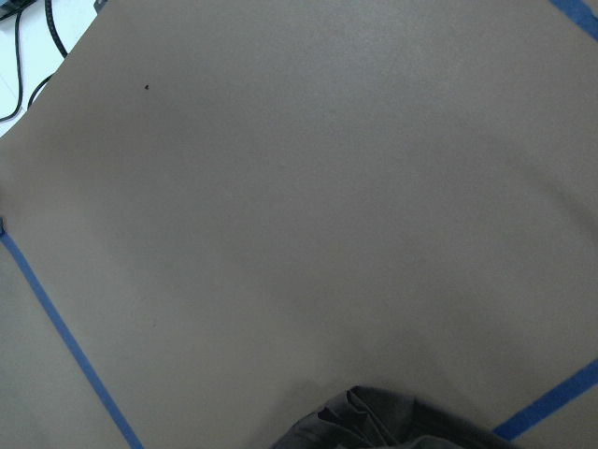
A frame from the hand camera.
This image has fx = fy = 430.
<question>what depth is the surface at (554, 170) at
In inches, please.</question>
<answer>9.1 inches.</answer>
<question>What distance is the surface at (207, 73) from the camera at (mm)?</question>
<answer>306 millimeters.</answer>
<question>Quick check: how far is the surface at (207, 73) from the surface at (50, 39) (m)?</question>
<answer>0.309 meters.</answer>
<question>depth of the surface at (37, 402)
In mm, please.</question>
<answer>356 millimeters.</answer>
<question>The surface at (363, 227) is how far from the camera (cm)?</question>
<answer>26.6 centimeters.</answer>
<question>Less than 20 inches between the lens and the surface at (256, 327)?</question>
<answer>Yes.</answer>
